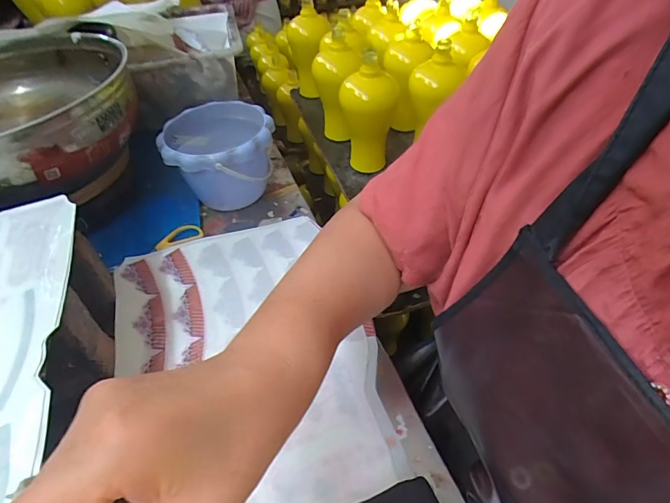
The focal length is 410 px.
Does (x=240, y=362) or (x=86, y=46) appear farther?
(x=86, y=46)

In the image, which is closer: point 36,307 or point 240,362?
point 240,362

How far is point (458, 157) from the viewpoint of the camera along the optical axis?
26.0cm

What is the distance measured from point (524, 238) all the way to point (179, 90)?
69.4 cm

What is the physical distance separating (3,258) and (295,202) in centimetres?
36.1

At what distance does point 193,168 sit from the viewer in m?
0.52

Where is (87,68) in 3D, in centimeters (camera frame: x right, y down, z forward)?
(-38.6, -28.6, 63.6)

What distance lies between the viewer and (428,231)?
0.30 metres

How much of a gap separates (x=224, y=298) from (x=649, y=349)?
420 mm

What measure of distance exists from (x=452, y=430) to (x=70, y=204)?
43.9cm

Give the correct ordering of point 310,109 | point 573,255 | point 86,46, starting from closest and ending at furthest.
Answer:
1. point 573,255
2. point 86,46
3. point 310,109

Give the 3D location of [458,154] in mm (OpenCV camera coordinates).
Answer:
(79, -62, 260)

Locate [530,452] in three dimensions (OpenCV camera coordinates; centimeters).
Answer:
(11.4, 11.7, 23.7)

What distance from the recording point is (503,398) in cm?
24.9

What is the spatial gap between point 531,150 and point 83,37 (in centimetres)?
65.1

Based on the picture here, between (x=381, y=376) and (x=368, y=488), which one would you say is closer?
(x=368, y=488)

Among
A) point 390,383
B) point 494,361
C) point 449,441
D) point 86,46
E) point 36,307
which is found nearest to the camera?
point 494,361

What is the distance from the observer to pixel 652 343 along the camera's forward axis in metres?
0.19

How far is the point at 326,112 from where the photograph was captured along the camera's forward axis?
0.80m

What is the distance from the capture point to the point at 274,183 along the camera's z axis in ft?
2.18

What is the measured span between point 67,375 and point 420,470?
33.9cm

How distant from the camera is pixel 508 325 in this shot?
0.24m

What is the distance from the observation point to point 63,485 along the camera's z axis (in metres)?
0.14
